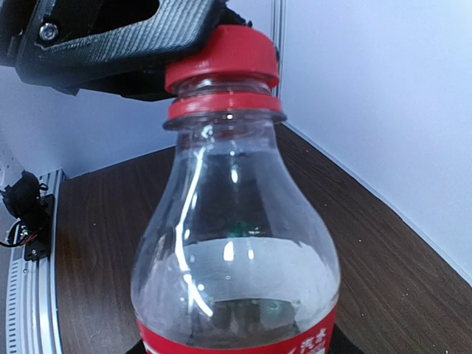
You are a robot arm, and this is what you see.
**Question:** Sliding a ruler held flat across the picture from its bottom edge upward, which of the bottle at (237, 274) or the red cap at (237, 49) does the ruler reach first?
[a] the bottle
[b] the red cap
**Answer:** [a]

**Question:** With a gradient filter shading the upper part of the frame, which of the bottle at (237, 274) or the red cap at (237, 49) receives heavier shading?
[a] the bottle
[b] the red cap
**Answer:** [b]

